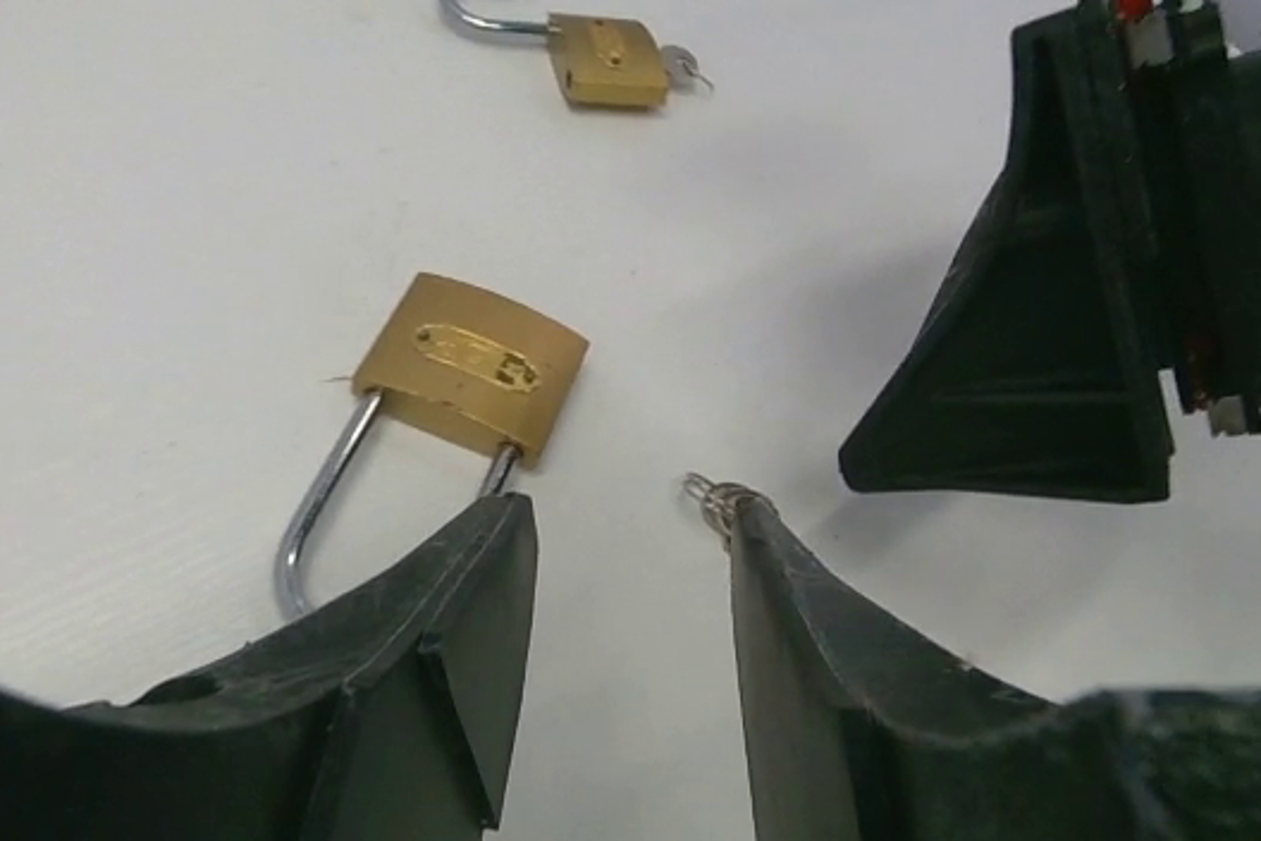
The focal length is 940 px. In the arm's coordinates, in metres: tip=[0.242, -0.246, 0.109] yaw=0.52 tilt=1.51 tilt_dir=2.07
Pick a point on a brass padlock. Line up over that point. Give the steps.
Brass padlock: pixel (464, 364)
Spot straight below the gripper: (519, 711)
Error right in the image ≈ -0.028 m
Error up in the image ≈ 0.091 m
Image right, in the arm's axes = (cos(yaw), sin(yaw)) = (cos(0.52), sin(0.52)) = (0.868, 0.497)
Image up, in the arm's axes = (-sin(yaw), cos(yaw)) = (-0.497, 0.868)
Move = error right × image right + error up × image up = -0.028 × (0.868, 0.497) + 0.091 × (-0.497, 0.868) = (-0.070, 0.065) m
Goal = tip + move = (0.242, -0.246) + (-0.070, 0.065) = (0.172, -0.181) m
Distance to move = √((-0.070)² + 0.065²) = 0.096 m
Lined up before the move (within 0.02 m)? 0.096 ≥ 0.02, so no
